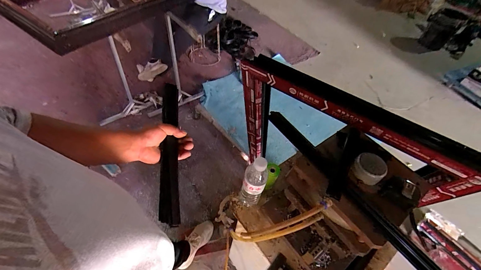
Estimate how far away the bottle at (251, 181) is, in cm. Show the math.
Edges: (260, 156), (247, 206)
True span ≈ 14.4 cm
Apparent span = √((260 − 247)² + (206 − 156)²) = 52 px
Focal length ≈ 230 px
Distance = focal length × true span ÷ apparent span = 230 × 14.4 ÷ 52 = 63.7 cm
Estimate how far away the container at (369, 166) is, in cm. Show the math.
Edges: (357, 156), (381, 180)
True span ≈ 7.0 cm
Apparent span = √((381 − 357)² + (180 − 156)²) = 34 px
Distance = focal length × true span ÷ apparent span = 230 × 7.0 ÷ 34 = 47.4 cm
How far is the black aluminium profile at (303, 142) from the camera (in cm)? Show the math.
Edges: (270, 112), (332, 172)
True span ≈ 20.1 cm
Apparent span = √((332 − 270)² + (172 − 112)²) = 86 px
Distance = focal length × true span ÷ apparent span = 230 × 20.1 ÷ 86 = 53.8 cm
